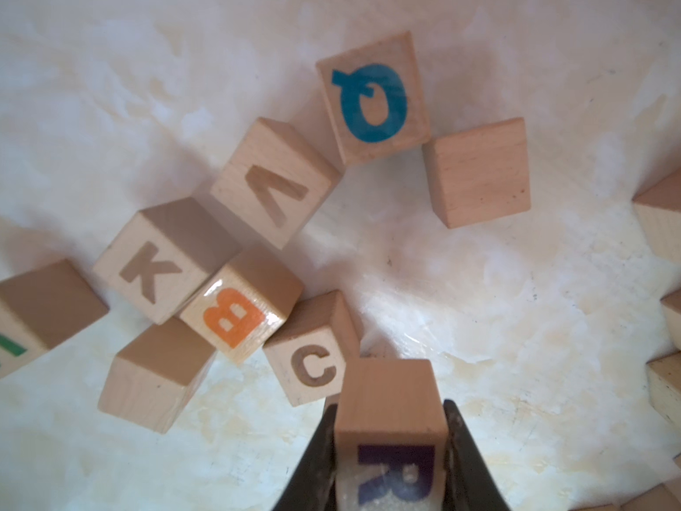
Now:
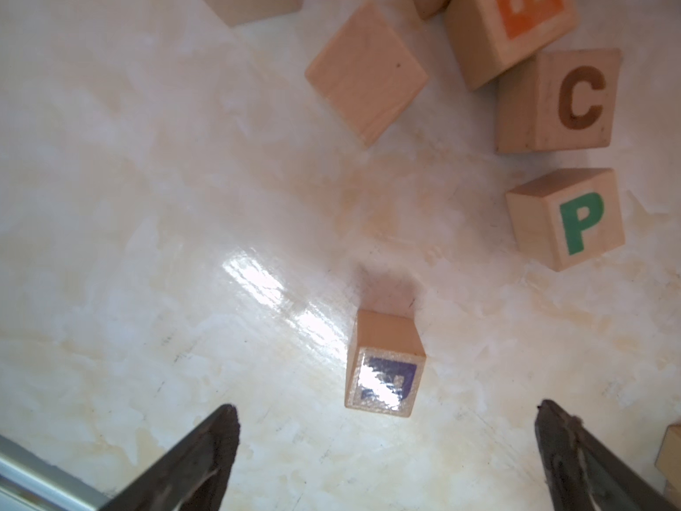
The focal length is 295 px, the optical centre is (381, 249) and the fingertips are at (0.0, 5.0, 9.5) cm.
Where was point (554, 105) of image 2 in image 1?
[292, 376]
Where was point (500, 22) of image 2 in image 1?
[220, 339]
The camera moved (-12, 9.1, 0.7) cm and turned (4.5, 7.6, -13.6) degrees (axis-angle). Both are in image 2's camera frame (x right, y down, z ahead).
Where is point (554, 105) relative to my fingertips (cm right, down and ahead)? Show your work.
Same point in image 1: (292, 376)
Lens distortion: small
Corrected for the turn = (292, 376) rotated by (-4.5, -7.6, 13.6) degrees = (210, 381)
Disparity in x = 210 − 554 = -344 px
Pixels from centre = 210 − 381 = -171 px
Depth = (focal length × move right − pixels from centre × move ahead) / disparity = (295 × (-12) − (-171) × 0.7) / (-344) = (-3540 − (-119.7)) / (-344) = -3420.3 / (-344) = 9.9 cm
Right of the camera ≈ 5.8 cm
Down from the camera ≈ -4.6 cm
From the fingertips = (right, down, depth) − fingertips = (5.8, -4.6, 9.9) − (0.0, 5.0, 9.5) = (5.8, -9.6, 0.4) cm
Would closing now pinch that exact spot? no
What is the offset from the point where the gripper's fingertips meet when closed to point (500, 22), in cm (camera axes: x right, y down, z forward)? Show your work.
Same point in image 1: (220, 339)
Lens distortion: small
Corrected for the turn = (220, 339) rotated by (-4.5, -7.6, 13.6) degrees = (138, 324)
Disparity in x = 138 − 500 = -362 px
Pixels from centre = 138 − 381 = -243 px
Depth = (focal length × move right − pixels from centre × move ahead) / disparity = (295 × (-12) − (-243) × 0.7) / (-362) = (-3540 − (-170.1)) / (-362) = -3369.9 / (-362) = 9.3 cm
Right of the camera ≈ 3.8 cm
Down from the camera ≈ -6.7 cm
From the fingertips = (right, down, depth) − fingertips = (3.8, -6.7, 9.3) − (0.0, 5.0, 9.5) = (3.8, -11.7, -0.2) cm
Would closing now pinch that exact spot? no
